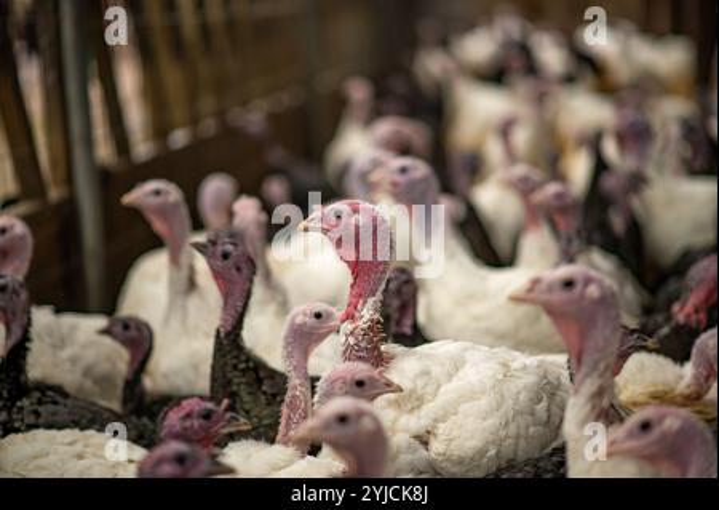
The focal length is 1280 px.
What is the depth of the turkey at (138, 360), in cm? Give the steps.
Opposite edges: (115, 315), (144, 413)
Real span ≈ 28.8 cm
Span in pixels = √((144 - 115)² + (413 - 315)²) = 102 px
Depth = focal length · real span / span in pixels = 1280 · 28.8 / 102 = 361.4 cm
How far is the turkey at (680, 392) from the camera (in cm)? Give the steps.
Opposite edges: (714, 326), (714, 427)
Real span ≈ 22.9 cm
Span in pixels = 427 - 326 = 101 px
Depth = focal length · real span / span in pixels = 1280 · 22.9 / 101 = 290.2 cm
